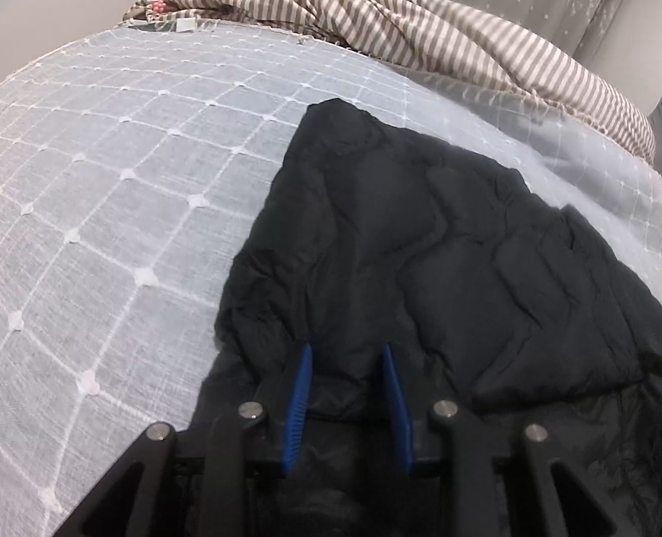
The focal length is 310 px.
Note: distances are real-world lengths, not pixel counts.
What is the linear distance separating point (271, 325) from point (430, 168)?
0.160 m

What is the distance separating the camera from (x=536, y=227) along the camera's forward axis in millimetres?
245

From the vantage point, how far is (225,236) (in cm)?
18.8

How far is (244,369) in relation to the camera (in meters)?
0.120

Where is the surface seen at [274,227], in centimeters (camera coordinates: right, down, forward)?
(-2.8, -2.0, 14.8)

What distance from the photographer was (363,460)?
99mm

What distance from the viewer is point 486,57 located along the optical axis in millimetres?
481

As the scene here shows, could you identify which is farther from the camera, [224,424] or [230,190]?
[230,190]

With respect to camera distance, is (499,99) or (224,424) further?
(499,99)

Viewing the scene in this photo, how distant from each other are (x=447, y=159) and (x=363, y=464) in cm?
23.4

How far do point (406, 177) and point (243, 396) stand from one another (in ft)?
0.511

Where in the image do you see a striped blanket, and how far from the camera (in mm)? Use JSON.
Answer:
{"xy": [384, 20], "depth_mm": 507}

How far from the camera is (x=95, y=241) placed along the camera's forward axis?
0.519 feet

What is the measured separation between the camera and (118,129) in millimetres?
232

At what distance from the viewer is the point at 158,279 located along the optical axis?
0.158m

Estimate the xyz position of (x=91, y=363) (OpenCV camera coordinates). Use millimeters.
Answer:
(-124, 47, 118)

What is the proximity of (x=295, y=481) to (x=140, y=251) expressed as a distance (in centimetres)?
15.4

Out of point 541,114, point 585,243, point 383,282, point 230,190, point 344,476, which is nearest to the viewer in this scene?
point 344,476

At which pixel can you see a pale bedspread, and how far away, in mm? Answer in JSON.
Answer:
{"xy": [107, 200], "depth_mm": 179}
